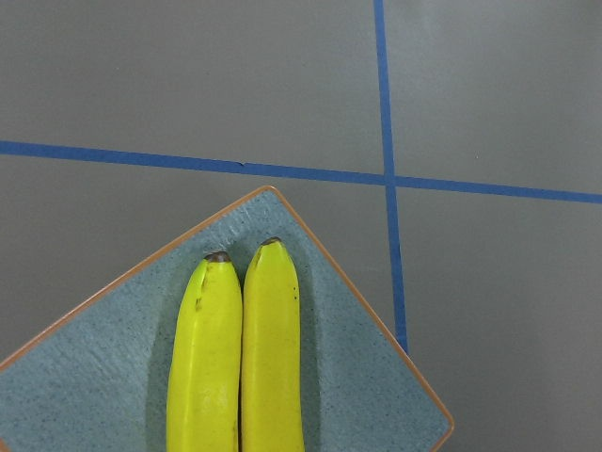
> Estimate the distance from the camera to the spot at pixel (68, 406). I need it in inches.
~9.7 inches
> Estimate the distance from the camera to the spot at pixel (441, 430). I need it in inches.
~11.4 inches
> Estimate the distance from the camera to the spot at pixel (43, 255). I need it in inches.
~12.1 inches
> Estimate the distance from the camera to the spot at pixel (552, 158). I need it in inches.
~18.1 inches
